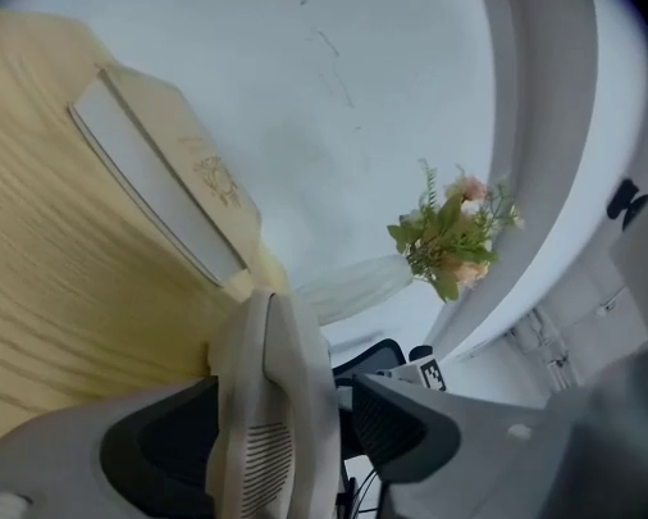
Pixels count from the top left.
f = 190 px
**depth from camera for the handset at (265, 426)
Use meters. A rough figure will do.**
0.08

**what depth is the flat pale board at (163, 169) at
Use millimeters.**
108

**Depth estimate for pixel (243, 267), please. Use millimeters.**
173

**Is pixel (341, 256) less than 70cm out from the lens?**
Yep.

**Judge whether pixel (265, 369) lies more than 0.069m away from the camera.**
Yep.

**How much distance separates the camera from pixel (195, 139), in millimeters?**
167

